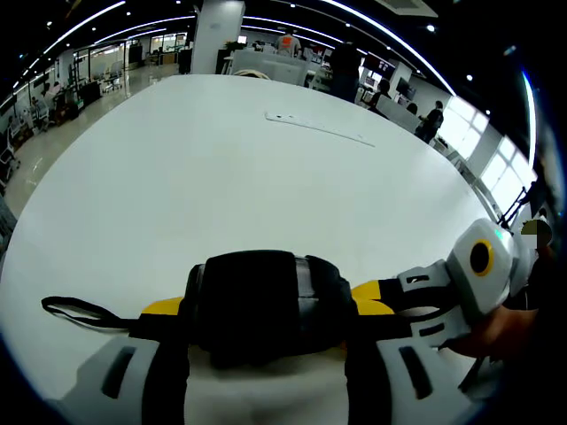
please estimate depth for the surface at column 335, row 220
8.3 inches
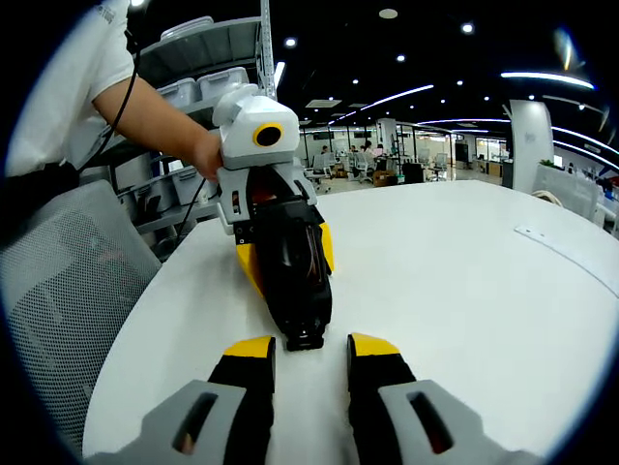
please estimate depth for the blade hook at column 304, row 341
4.6 inches
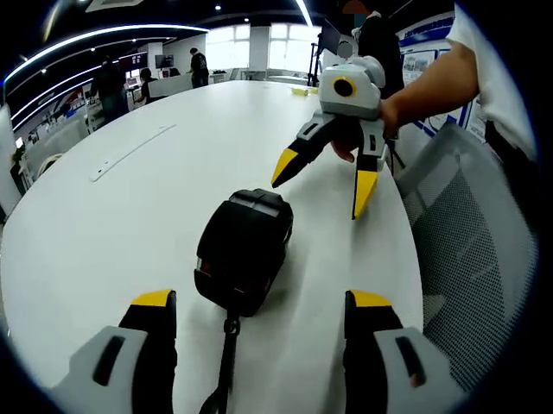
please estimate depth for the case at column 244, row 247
3.6 inches
